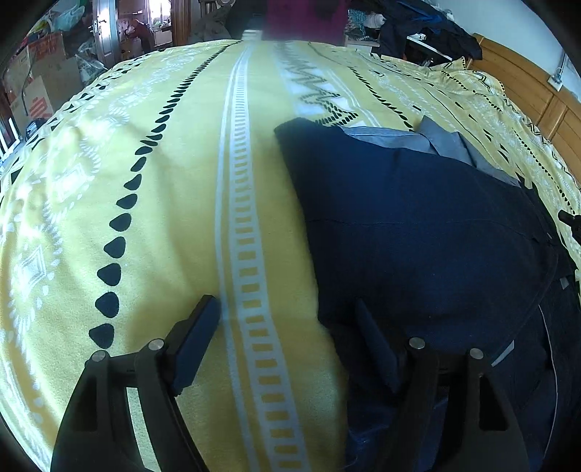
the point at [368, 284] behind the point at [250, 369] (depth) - 0.9 inches
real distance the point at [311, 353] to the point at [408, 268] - 2.9 inches
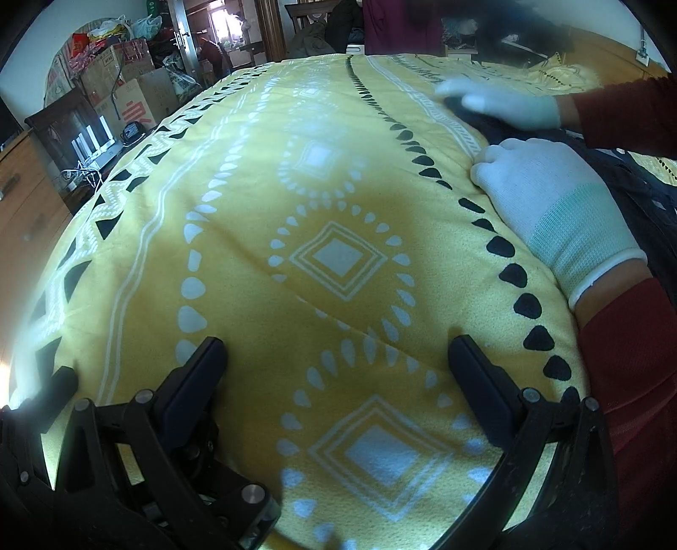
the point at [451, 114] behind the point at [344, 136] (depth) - 2.3 inches
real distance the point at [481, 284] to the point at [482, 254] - 0.7 inches
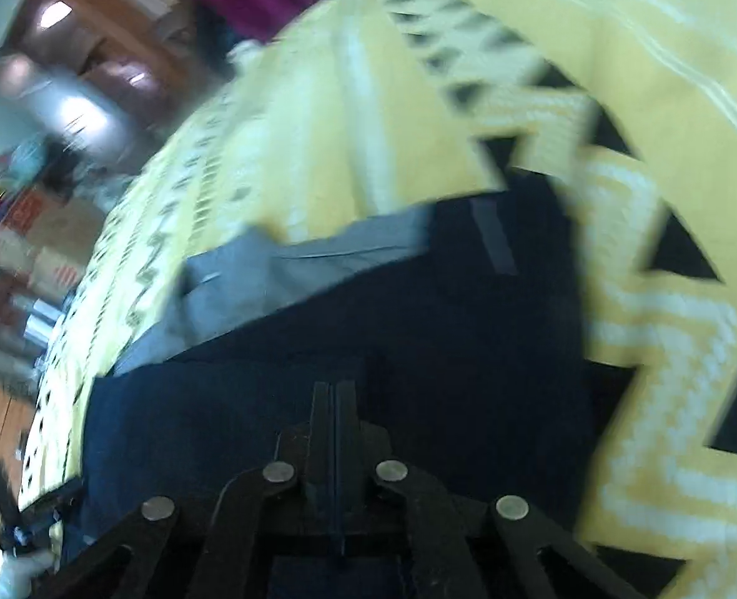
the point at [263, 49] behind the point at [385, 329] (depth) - 26.6 inches
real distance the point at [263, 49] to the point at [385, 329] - 39.7 inches
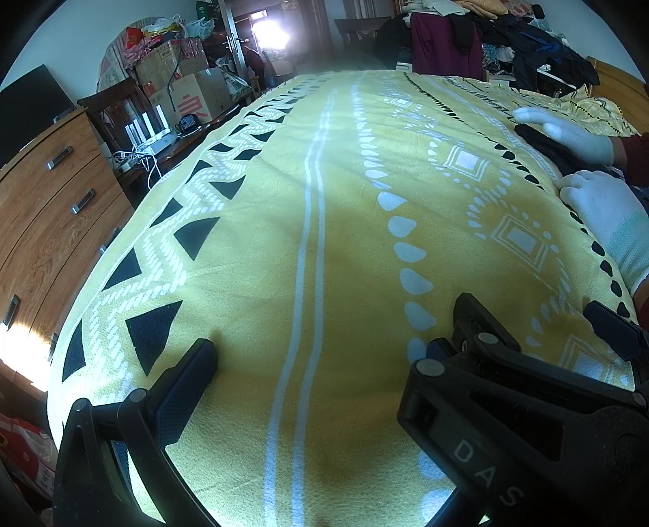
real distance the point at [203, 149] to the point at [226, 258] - 8.7 inches
